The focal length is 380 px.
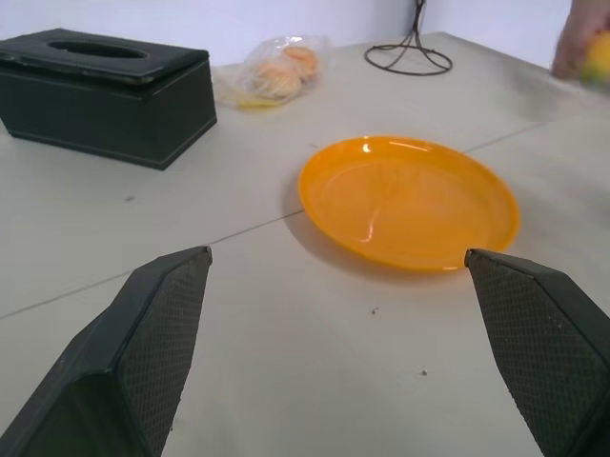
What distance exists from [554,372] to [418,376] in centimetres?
17.3

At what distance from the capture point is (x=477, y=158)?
1.455 ft

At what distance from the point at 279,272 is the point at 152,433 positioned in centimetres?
22.5

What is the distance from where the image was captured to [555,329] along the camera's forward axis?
6.8 centimetres

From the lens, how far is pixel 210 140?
0.458 m

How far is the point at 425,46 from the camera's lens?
0.795 m

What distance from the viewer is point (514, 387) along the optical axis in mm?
81

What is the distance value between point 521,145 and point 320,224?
0.321 metres

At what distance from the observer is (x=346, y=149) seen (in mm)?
412

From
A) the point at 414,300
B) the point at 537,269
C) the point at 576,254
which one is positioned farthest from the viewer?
the point at 576,254

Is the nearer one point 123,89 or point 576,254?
point 576,254

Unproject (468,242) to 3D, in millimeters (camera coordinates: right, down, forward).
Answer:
(138, 9, 318)

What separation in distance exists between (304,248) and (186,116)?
0.228 m

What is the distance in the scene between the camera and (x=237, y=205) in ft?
1.176

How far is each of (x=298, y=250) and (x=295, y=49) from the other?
419mm

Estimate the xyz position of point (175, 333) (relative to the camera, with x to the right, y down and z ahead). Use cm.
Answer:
(-2.6, 2.1, 7.7)

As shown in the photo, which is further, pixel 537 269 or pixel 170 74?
pixel 170 74

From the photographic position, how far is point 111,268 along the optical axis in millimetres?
294

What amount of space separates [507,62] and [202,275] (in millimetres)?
838

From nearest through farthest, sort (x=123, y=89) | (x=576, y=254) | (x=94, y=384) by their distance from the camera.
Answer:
(x=94, y=384) < (x=576, y=254) < (x=123, y=89)

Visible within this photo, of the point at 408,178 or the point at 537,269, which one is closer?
the point at 537,269

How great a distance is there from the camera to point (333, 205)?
352 millimetres

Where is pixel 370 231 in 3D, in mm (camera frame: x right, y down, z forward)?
(56, 0, 324)
